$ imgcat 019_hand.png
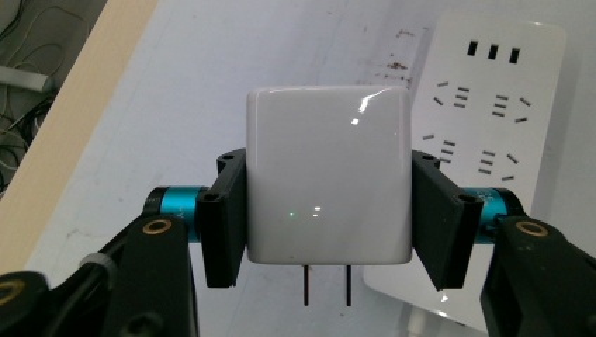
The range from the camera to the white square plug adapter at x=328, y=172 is 9 cm.
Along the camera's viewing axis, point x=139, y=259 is 6 cm out.
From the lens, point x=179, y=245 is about 6 cm away.
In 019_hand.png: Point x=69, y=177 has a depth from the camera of 32 cm.
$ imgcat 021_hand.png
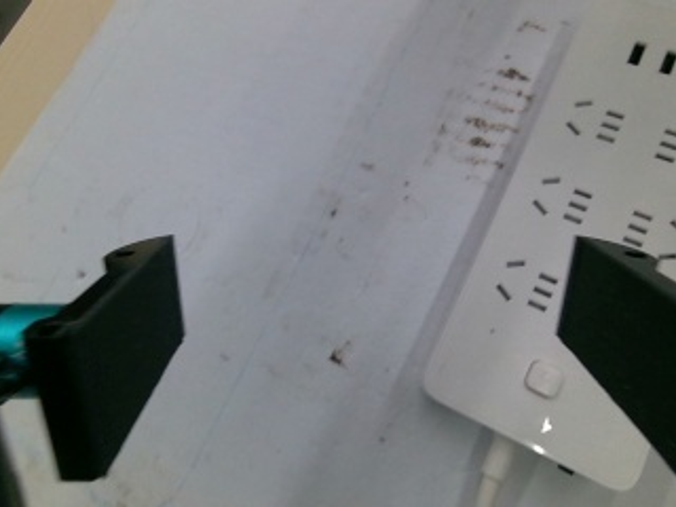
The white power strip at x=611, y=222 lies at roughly 20 cm from the camera.
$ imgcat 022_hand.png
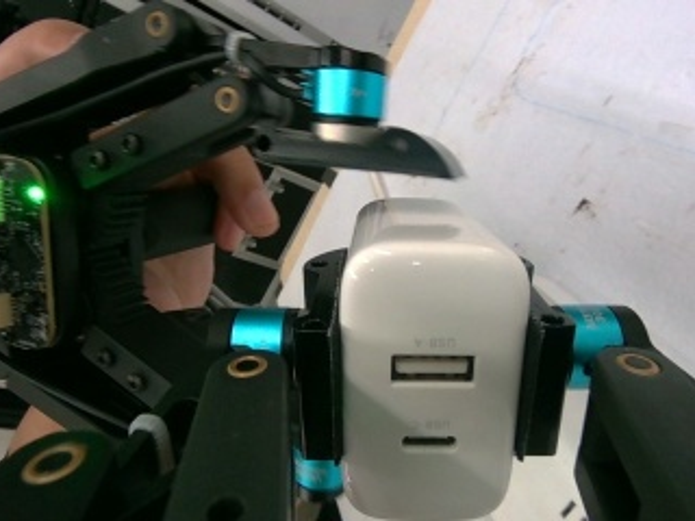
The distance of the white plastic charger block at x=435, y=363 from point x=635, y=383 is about 3 cm.
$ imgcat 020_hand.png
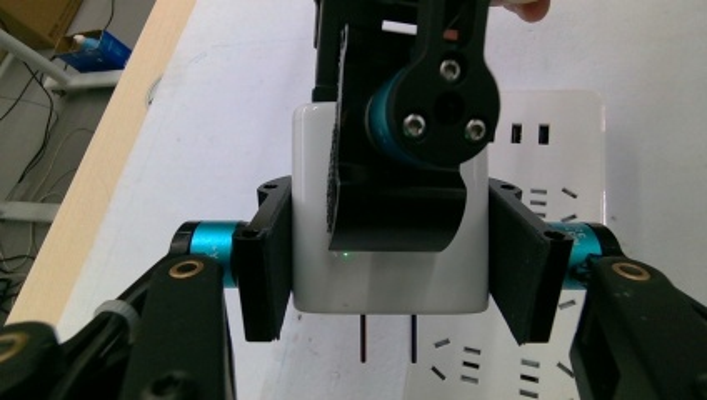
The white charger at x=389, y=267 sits 9 cm from the camera.
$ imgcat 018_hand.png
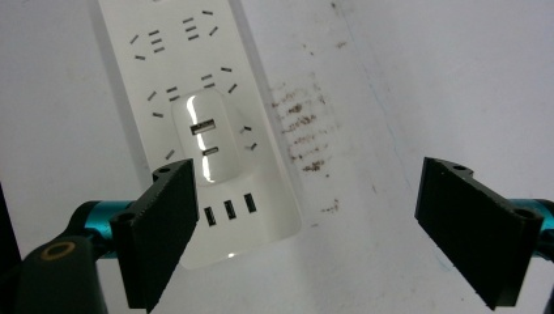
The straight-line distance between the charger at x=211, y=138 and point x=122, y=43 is 10 cm.
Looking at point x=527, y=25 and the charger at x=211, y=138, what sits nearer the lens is the charger at x=211, y=138.
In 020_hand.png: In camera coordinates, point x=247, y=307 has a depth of 7 cm.
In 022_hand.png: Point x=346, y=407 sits 8 cm from the camera.
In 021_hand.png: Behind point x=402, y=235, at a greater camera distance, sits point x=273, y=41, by 4 cm.
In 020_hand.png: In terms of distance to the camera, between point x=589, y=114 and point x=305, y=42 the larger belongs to point x=305, y=42.
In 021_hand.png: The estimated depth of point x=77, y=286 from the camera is 25 cm.
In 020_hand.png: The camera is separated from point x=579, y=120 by 20 cm.
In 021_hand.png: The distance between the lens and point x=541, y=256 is 20 cm.
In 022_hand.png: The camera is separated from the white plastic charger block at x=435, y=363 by 8 cm.
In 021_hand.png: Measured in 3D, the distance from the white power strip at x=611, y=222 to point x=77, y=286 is 27 cm.
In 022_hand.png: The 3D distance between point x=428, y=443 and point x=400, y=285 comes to 3 cm.
